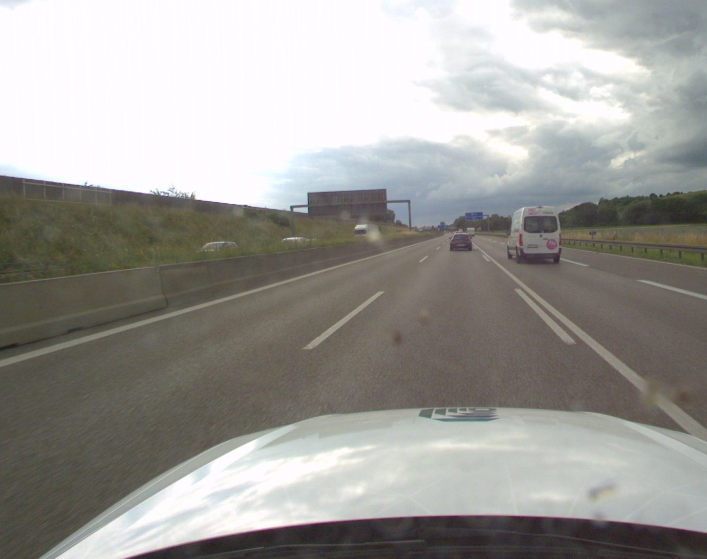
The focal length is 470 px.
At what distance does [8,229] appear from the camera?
41283 mm

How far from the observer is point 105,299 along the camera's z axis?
978cm

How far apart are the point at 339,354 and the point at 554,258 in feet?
54.6

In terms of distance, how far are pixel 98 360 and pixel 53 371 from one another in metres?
0.49

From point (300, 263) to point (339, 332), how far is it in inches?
489

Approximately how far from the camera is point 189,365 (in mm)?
6355

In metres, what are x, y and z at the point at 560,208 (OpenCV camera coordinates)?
(9.01, -2.99, 19.11)

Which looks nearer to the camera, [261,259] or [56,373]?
[56,373]

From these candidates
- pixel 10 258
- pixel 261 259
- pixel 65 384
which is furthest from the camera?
pixel 10 258

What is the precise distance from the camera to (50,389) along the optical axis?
572 cm

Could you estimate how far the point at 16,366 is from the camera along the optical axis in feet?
22.8

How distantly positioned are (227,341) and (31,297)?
10.3ft

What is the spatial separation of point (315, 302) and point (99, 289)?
395 centimetres

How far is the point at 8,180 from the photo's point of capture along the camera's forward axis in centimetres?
4709

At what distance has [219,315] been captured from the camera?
9.87 meters

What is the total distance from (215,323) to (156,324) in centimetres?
111

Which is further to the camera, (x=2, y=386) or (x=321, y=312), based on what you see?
(x=321, y=312)

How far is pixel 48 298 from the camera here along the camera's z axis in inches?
340

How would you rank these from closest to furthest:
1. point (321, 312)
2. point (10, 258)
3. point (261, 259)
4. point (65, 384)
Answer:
point (65, 384), point (321, 312), point (261, 259), point (10, 258)

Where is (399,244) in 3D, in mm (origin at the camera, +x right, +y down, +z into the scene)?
(5127, -3715, 49695)

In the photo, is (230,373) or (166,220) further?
(166,220)

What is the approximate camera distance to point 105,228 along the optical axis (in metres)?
51.2

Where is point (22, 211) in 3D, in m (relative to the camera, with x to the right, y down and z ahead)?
(-26.12, -5.83, 44.76)
